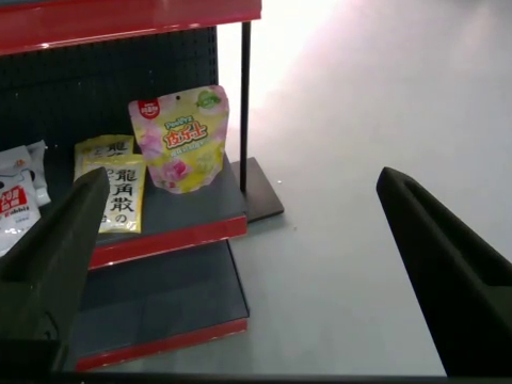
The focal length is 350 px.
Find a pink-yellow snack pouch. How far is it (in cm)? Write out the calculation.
Position in the image: (180, 118)
Opposite edges: (142, 150), (226, 132)
Size in pixels = sqrt((226 - 142)^2 + (150 - 132)^2) = 86 px
Physical size ≈ 16.0 cm
Distance from the camera = focal length * physical size / size in pixels = 350 * 16.0 / 86 = 65.1 cm
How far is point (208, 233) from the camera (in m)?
0.684
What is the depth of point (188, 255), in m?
1.077
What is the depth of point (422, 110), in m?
1.666
